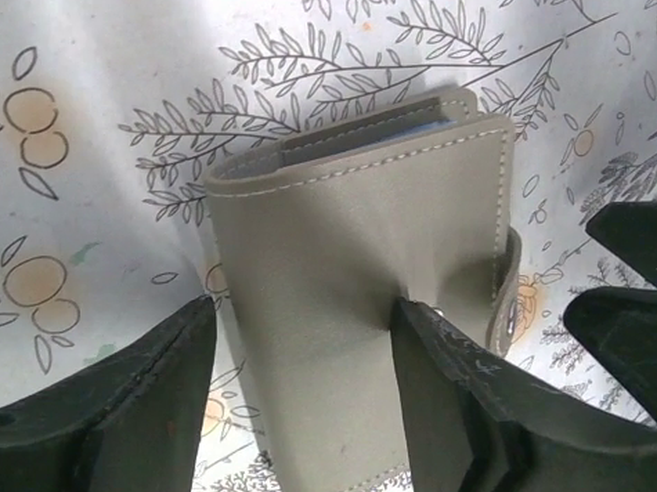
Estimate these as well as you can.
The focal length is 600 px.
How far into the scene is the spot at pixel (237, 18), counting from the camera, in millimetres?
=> 129 mm
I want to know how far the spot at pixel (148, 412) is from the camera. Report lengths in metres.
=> 0.086 m
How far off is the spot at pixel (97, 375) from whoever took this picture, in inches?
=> 3.6 in
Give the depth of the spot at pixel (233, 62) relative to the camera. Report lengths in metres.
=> 0.132 m
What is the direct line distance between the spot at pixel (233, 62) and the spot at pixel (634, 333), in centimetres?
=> 11.3 cm
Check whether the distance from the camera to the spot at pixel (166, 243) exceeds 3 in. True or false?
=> True
